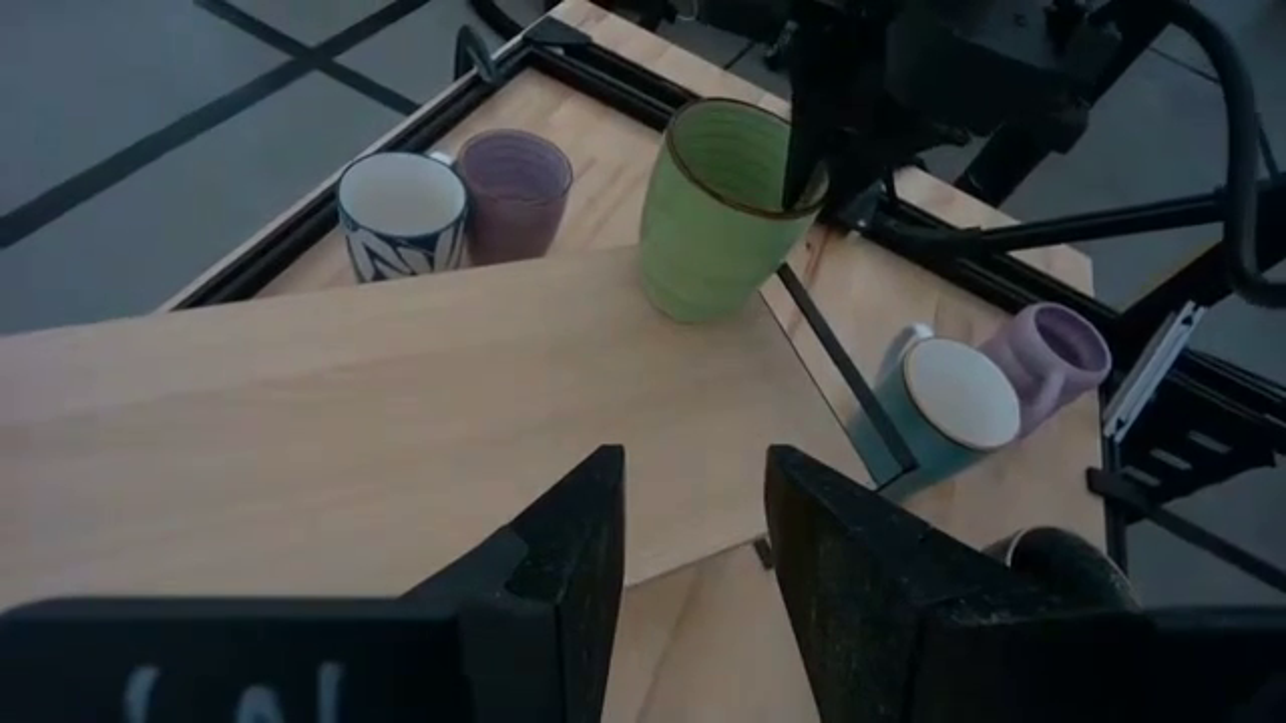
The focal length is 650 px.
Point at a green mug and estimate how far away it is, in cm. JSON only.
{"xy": [720, 231], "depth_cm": 31.4}
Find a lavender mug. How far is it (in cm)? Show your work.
Location: (1047, 348)
Edge pixels: (1015, 317), (1072, 400)
Span in pixels = sqrt((1072 - 1015)^2 + (400 - 317)^2) = 101 px
Real span ≈ 8.2 cm
Depth = focal length * real span / span in pixels = 650 * 8.2 / 101 = 52.8 cm
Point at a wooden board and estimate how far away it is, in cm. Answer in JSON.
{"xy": [284, 444], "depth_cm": 28.6}
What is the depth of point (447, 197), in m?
0.453
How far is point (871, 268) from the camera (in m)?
0.706
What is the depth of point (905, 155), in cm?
31.2
